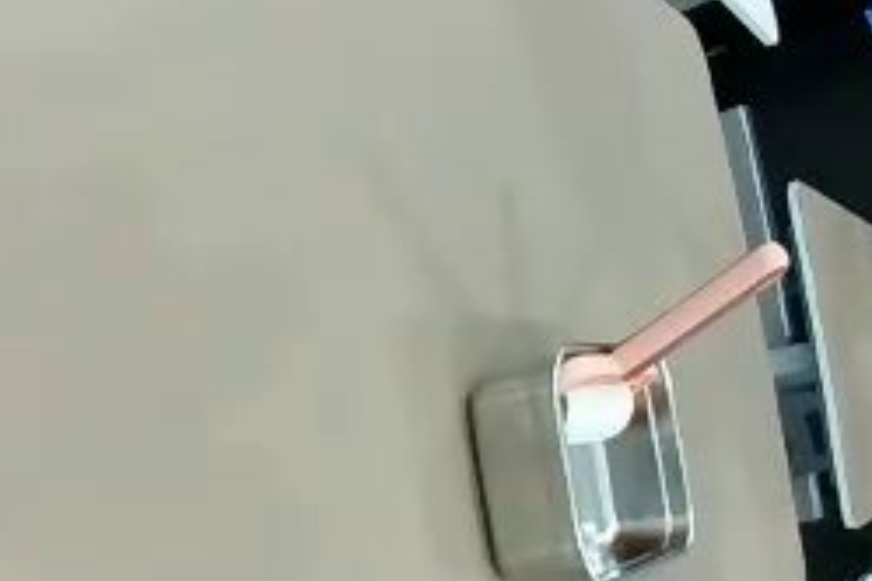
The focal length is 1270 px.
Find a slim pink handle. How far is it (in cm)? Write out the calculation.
Location: (698, 313)
Edges: (621, 365), (785, 252)
Size in pixels = √((785 − 621)² + (365 − 252)²) = 199 px
True size ≈ 10.8 cm
Distance from the camera = focal length × true size / size in pixels = 1270 × 10.8 / 199 = 68.9 cm
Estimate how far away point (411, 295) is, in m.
0.633
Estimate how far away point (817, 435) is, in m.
2.159
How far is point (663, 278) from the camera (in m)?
0.978
